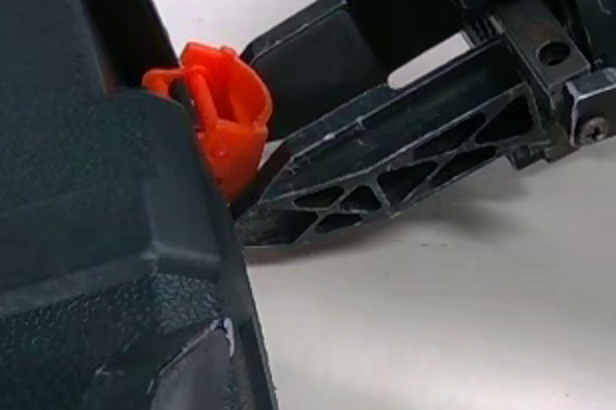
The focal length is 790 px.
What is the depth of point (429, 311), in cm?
17.3
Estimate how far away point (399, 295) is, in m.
0.17
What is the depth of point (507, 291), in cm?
17.7
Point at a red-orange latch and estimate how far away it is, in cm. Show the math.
Location: (227, 95)
Edges: (182, 54), (261, 162)
Size in the image = √((261 − 182)² + (162 − 54)²) = 134 px
True size ≈ 2.9 cm
Distance = focal length × true size ÷ size in the image = 790 × 2.9 ÷ 134 = 17.1 cm
